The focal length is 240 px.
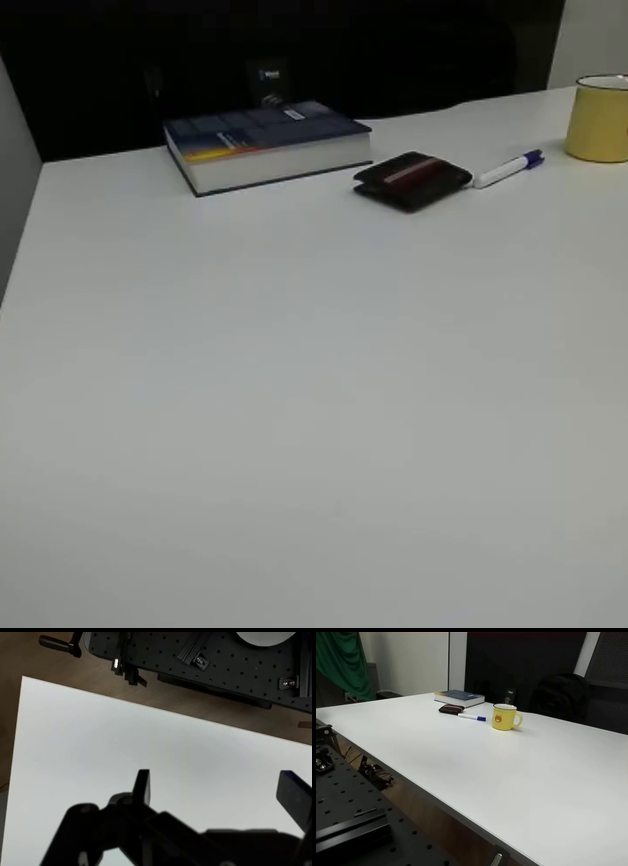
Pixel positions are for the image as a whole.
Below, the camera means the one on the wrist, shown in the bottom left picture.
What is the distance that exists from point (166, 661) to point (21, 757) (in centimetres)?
45.5

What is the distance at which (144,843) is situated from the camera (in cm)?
9.7

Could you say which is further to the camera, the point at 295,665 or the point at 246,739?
the point at 246,739

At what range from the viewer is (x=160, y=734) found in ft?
1.91

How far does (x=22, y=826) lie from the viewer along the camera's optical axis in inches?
27.13

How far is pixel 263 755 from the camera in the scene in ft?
1.79

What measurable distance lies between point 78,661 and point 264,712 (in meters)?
1.07

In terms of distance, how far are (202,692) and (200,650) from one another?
0.79 meters

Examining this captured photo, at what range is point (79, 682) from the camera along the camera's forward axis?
55.32 inches

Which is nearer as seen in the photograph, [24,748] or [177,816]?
[177,816]

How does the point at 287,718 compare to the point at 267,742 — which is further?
the point at 287,718

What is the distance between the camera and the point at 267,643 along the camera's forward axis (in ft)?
1.51

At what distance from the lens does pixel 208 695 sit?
128.1cm

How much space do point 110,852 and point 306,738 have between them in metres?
1.13

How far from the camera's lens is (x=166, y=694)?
4.340 feet

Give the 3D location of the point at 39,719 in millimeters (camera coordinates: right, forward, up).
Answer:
(-296, 627, 76)

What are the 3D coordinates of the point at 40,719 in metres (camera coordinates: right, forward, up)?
(-0.293, 0.627, 0.076)
